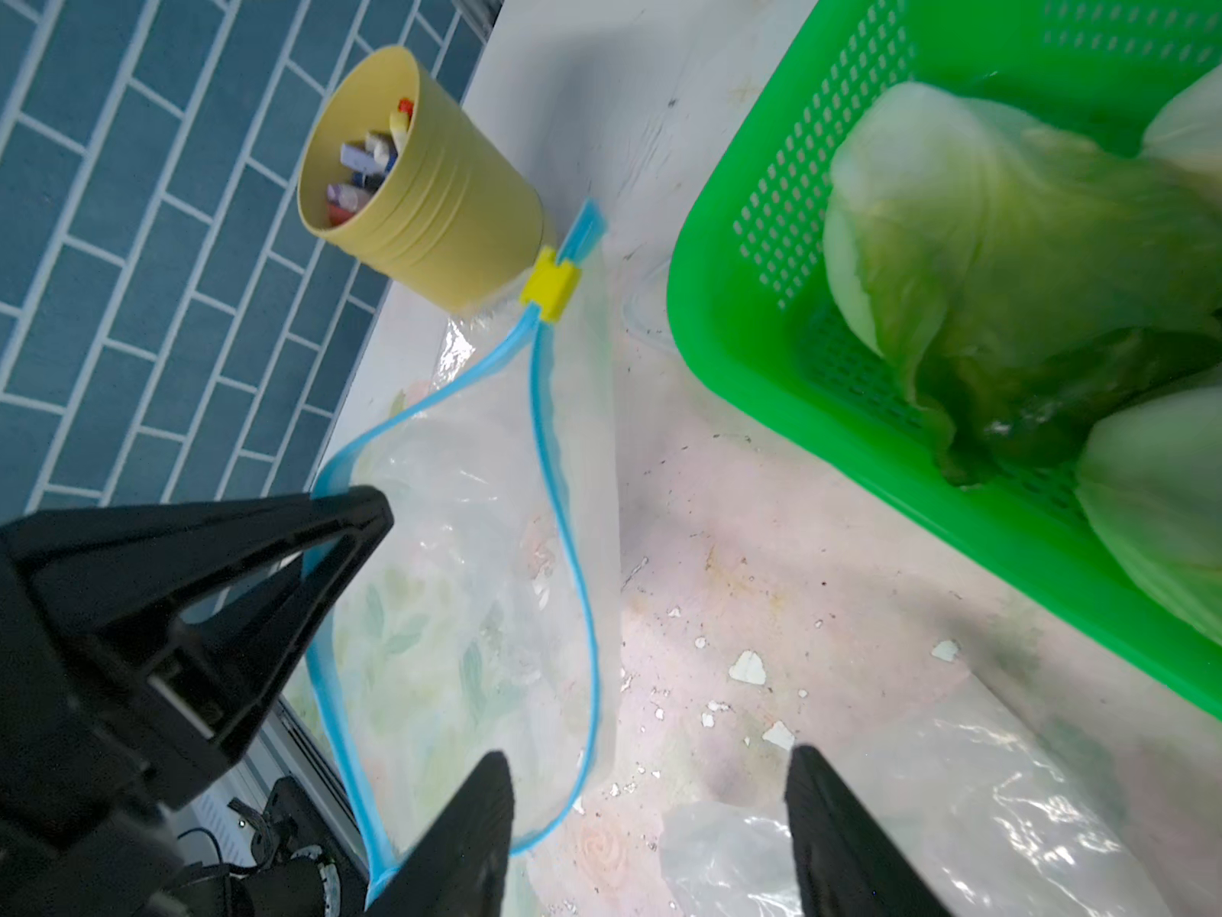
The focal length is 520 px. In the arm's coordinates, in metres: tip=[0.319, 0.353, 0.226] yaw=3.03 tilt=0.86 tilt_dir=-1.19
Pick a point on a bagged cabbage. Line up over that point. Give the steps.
Bagged cabbage: at (1034, 275)
Going straight down, the gripper lands at: (831, 679)
Offset right in the image ≈ 0.095 m
Offset up in the image ≈ 0.132 m
Image right, in the arm's axes = (cos(yaw), sin(yaw)) = (cos(3.03), sin(3.03)) = (-0.994, 0.111)
Image up, in the arm's axes = (-sin(yaw), cos(yaw)) = (-0.111, -0.994)
Move = offset right × image right + offset up × image up = 0.095 × (-0.994, 0.111) + 0.132 × (-0.111, -0.994) = (-0.109, -0.121) m
Goal = tip + move = (0.319, 0.353) + (-0.109, -0.121) = (0.210, 0.232) m
Length of the move = √((-0.109)² + (-0.121)²) = 0.163 m
Lined up already (within 0.02 m)? 0.163 ≥ 0.02, so no
